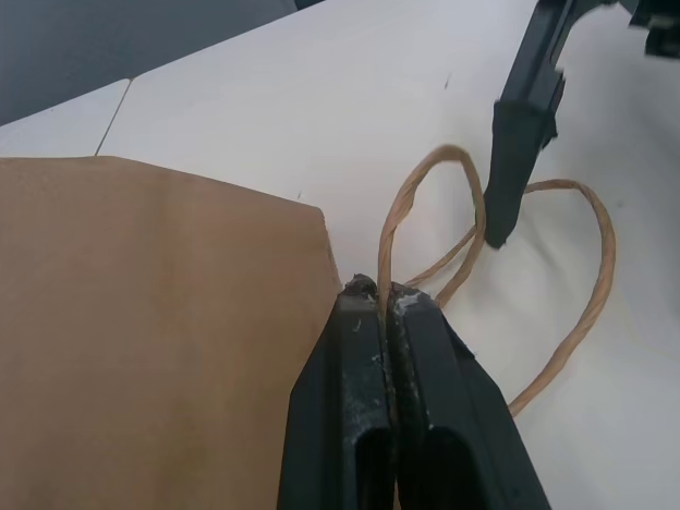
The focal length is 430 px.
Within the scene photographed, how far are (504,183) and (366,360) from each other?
0.09 m

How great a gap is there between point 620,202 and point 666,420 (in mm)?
86

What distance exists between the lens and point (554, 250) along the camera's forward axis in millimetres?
173

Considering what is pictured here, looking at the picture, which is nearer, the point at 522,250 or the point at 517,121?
the point at 517,121

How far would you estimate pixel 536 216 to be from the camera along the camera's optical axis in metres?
0.18

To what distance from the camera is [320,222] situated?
20.3 centimetres

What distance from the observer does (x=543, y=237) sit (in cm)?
17.8

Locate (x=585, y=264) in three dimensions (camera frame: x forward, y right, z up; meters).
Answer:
(0.165, 0.096, -0.004)

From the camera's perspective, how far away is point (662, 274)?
5.96 inches

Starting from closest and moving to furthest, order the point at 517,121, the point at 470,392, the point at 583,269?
the point at 470,392
the point at 517,121
the point at 583,269

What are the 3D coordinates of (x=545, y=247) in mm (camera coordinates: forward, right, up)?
(175, 85, 3)

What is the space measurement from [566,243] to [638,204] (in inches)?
1.27

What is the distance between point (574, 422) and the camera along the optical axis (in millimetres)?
133

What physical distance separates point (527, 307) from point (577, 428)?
46 millimetres

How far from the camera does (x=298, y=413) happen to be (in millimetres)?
64

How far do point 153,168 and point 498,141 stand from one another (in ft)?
0.36

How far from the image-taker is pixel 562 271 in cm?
16.6

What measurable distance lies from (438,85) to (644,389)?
0.19m

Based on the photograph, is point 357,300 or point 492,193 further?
point 492,193

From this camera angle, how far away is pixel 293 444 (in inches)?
2.37

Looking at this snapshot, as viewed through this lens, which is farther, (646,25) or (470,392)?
(646,25)

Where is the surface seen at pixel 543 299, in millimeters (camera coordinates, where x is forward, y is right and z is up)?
(162, 78, -17)

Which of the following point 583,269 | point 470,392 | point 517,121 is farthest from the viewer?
point 583,269
